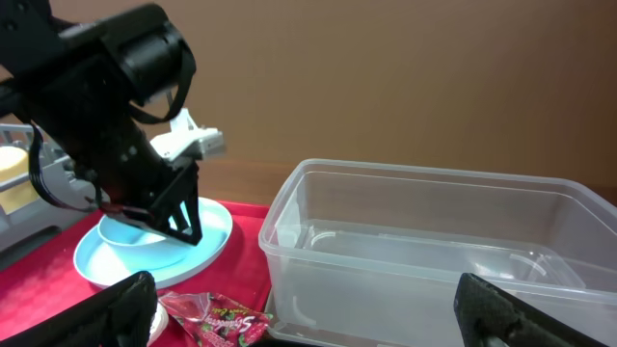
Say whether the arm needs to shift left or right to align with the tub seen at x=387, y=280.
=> That's right.
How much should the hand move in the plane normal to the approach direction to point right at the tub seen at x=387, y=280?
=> The gripper should go 61 mm right and 101 mm down.
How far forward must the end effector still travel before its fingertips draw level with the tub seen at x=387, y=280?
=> Estimated 109 mm.
